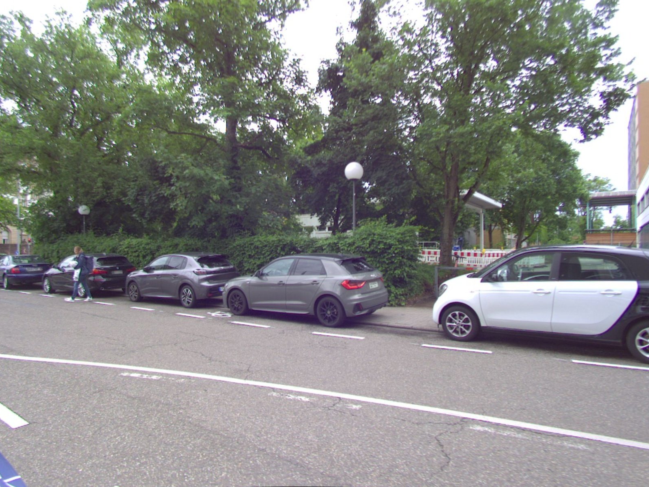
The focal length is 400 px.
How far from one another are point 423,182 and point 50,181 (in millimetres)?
23190

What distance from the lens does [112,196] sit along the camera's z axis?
24.4 metres

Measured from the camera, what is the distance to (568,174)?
132 ft

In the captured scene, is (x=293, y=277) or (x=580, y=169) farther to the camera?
(x=580, y=169)

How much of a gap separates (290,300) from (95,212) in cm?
1981

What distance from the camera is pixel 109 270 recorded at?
1328 centimetres

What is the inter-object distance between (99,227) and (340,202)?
18.2 metres

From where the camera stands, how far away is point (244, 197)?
1408 cm

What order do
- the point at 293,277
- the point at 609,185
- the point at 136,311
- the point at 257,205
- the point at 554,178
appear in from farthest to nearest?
1. the point at 609,185
2. the point at 554,178
3. the point at 257,205
4. the point at 136,311
5. the point at 293,277

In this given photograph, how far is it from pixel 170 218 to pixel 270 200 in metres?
5.88

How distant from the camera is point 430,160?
16.0 m

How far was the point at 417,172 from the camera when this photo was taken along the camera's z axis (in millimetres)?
14189

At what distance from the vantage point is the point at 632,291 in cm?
565

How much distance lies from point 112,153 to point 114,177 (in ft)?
18.9

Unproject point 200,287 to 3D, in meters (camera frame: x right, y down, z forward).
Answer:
(-3.23, 1.11, 10.32)

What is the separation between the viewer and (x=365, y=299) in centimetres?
791

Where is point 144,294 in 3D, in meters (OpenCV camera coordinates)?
(-5.30, 1.44, 11.58)

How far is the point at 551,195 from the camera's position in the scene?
133 feet

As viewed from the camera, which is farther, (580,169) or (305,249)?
(580,169)

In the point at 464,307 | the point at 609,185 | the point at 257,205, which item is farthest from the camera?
the point at 609,185

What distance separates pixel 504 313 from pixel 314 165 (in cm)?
1209

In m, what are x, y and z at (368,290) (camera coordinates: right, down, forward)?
(0.86, 0.90, 8.05)
